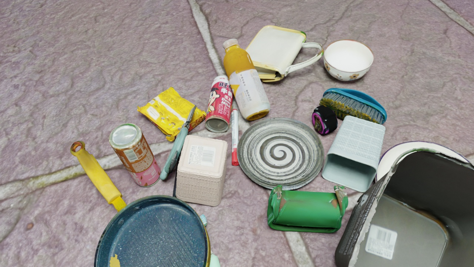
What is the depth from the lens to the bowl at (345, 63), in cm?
81.6
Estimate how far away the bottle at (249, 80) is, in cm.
76.7
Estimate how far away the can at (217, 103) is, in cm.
77.7
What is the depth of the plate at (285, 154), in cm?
70.3
